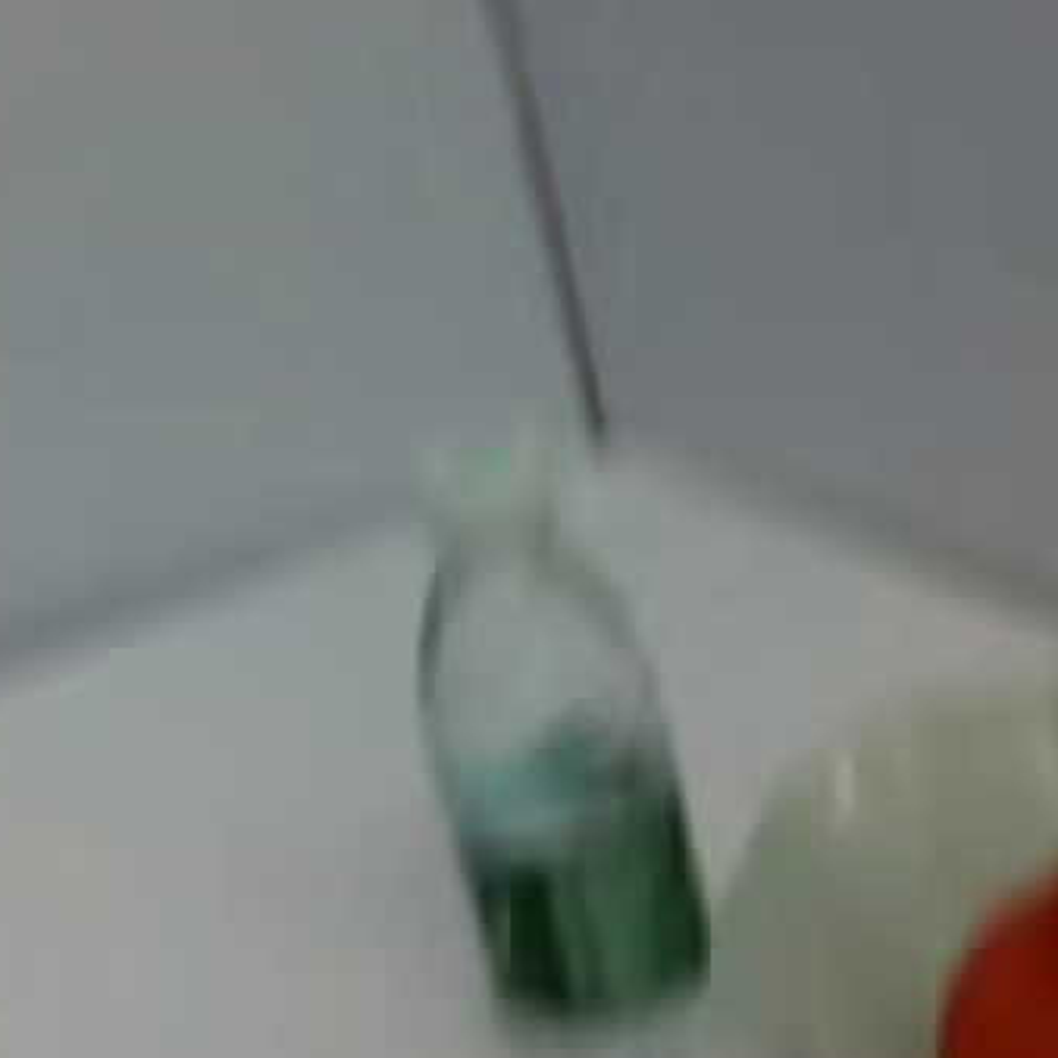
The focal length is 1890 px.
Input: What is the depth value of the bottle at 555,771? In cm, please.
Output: 44.9
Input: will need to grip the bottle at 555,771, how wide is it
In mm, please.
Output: 58
